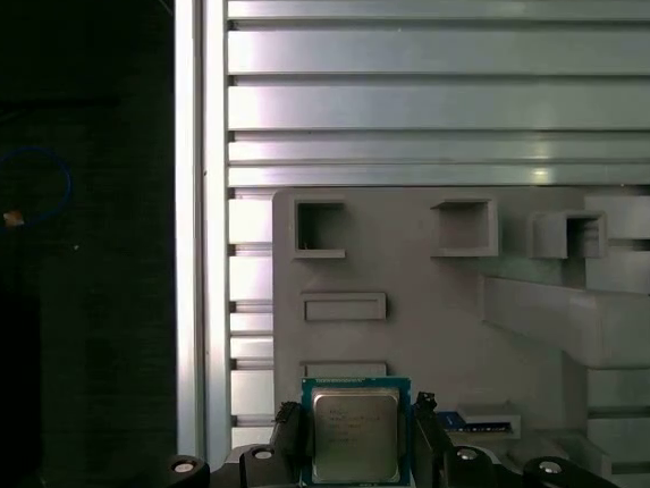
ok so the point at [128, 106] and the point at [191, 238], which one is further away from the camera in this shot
point at [128, 106]
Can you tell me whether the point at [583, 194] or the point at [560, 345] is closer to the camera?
point at [560, 345]
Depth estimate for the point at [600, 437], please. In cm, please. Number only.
31.7
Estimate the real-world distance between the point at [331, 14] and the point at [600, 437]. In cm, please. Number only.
35.9
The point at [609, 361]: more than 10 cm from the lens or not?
yes
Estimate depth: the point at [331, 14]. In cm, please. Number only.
31.8
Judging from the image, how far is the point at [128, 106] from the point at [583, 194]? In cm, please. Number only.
114.4
